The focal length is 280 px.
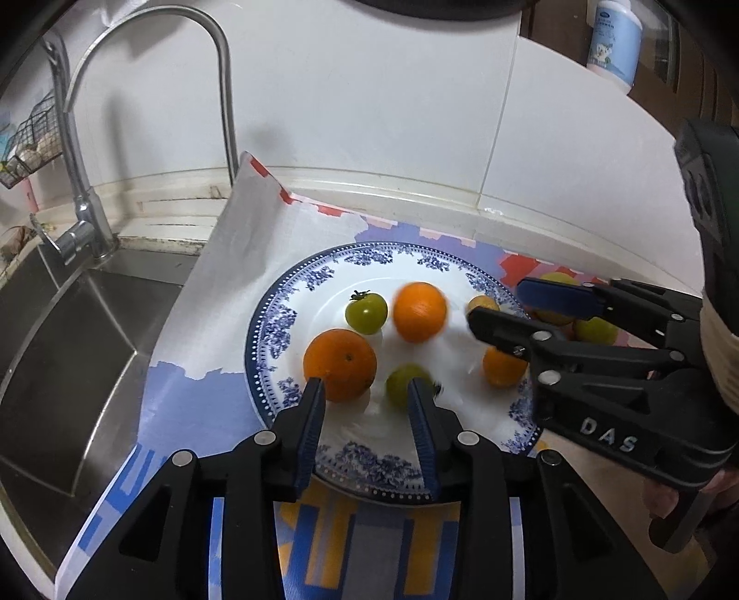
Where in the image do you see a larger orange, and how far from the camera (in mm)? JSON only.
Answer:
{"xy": [340, 365], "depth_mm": 144}

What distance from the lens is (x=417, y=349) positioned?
19.5 centimetres

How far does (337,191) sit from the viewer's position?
0.28m

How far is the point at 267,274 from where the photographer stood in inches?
9.59

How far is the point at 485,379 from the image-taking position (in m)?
0.18

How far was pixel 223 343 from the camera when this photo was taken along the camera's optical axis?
0.19 metres

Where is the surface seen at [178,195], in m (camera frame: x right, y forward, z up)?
(-0.252, 0.297, 0.159)

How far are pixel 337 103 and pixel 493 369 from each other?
268 mm

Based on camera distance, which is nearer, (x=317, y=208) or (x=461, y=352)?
(x=461, y=352)

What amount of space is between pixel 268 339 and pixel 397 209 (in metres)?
0.19

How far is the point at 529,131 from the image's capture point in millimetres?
202

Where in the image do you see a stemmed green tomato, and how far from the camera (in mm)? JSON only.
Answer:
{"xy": [366, 313], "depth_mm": 188}

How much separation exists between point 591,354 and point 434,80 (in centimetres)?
25.4

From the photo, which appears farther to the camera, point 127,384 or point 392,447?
point 127,384

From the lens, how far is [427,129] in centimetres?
22.7

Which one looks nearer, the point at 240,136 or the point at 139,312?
the point at 139,312

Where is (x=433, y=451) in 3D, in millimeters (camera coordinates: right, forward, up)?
(18, 68, -37)

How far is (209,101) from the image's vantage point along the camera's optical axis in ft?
0.70

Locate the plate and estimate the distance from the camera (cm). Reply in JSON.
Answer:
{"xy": [270, 323], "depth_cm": 18.7}

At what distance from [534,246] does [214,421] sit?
0.35 m

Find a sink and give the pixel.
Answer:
[60,333]
